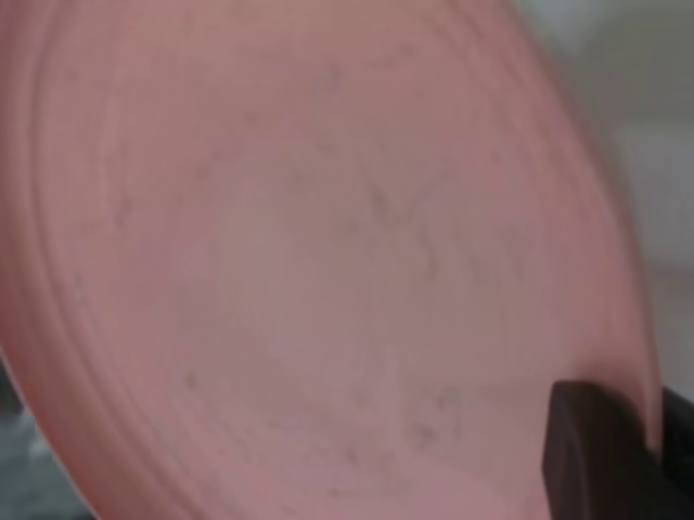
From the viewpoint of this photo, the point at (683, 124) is 159 mm away.
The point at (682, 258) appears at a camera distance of 161 mm.
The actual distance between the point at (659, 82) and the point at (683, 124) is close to 12 mm.
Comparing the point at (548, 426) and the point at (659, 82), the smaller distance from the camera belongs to the point at (548, 426).
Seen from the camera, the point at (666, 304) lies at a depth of 165 mm.
